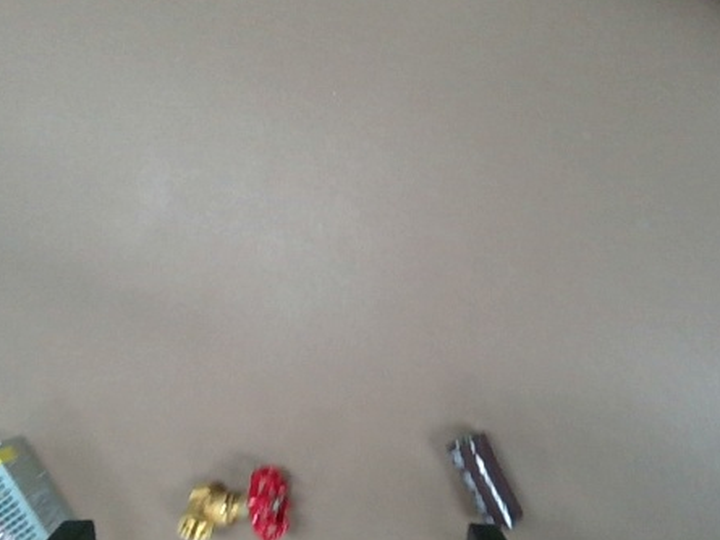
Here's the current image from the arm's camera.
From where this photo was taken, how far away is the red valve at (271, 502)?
0.407 m
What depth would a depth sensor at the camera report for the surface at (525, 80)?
0.447 m
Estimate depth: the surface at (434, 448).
0.437 m
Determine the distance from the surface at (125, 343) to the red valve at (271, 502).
0.164 m
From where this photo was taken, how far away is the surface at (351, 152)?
0.455 m
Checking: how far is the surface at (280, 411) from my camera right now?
0.448 m
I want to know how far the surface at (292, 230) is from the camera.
0.455 m
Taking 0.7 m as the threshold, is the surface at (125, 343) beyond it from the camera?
No
